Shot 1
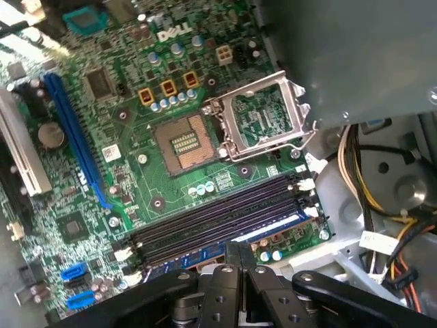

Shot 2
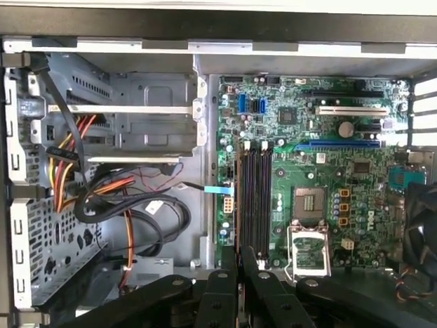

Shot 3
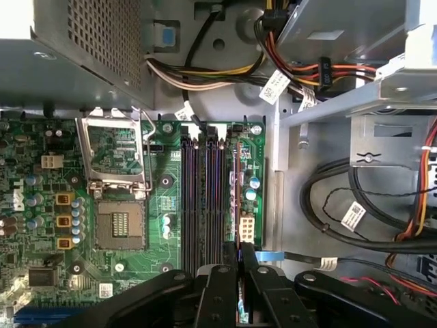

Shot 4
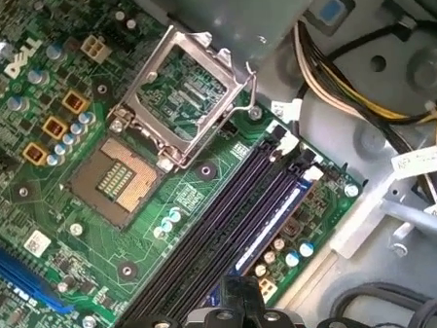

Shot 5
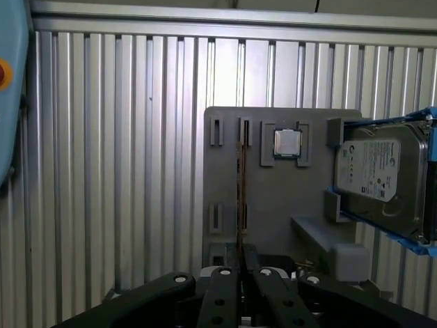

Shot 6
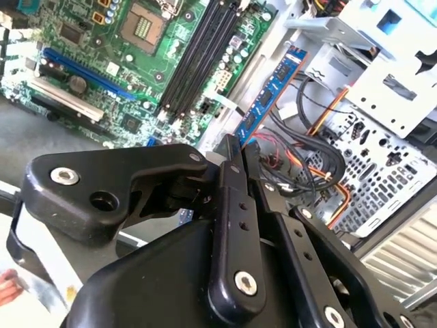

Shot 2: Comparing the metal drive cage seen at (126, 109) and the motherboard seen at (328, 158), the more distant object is the motherboard.
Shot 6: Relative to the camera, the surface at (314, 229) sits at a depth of 10.8 cm.
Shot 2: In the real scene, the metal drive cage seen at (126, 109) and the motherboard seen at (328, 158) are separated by 25.8 cm, point to point.
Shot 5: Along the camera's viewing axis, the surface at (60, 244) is 36.5 cm out.
